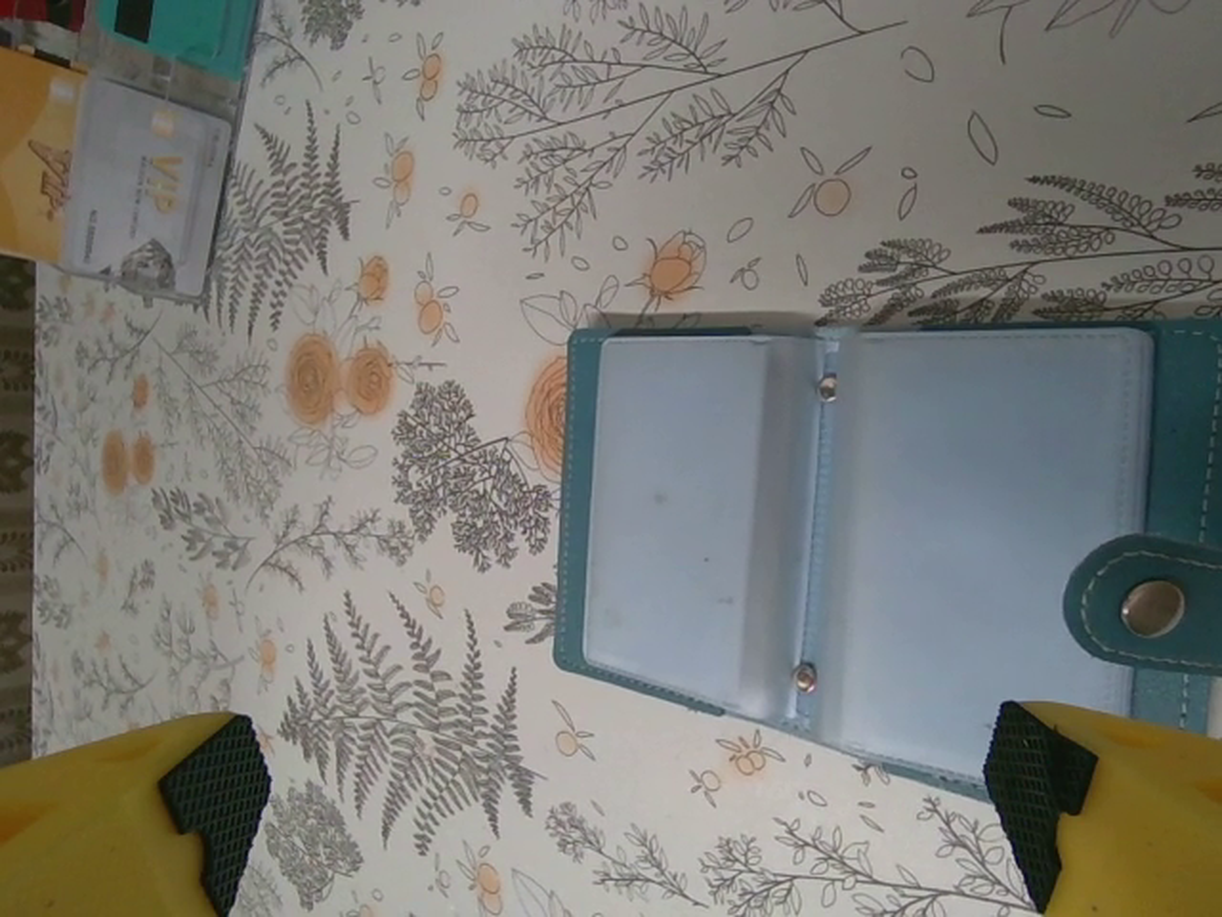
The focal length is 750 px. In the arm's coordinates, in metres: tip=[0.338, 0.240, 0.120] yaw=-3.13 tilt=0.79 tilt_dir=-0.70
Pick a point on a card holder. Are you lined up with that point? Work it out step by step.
Card holder: at (860, 535)
Going straight down, the gripper lands at: (878, 624)
Gap right in the picture ≈ -0.004 m
Gap up in the picture ≈ 0.020 m
Picture right, in the arm's axes = (cos(yaw), sin(yaw)) = (cos(-3.13), sin(-3.13)) = (-1.000, -0.012)
Picture up, in the arm's axes = (-sin(yaw), cos(yaw)) = (0.012, -1.000)
Move = gap right * picture right + gap up * picture up = -0.004 * (-1.000, -0.012) + 0.020 * (0.012, -1.000) = (0.004, -0.020) m
Goal = tip + move = (0.338, 0.240) + (0.004, -0.020) = (0.342, 0.220) m
Distance to move = sqrt(0.004^2 + (-0.020)^2) = 0.02040 m
Lined up (within 0.02 m)? 0.02040 >= 0.02, so no
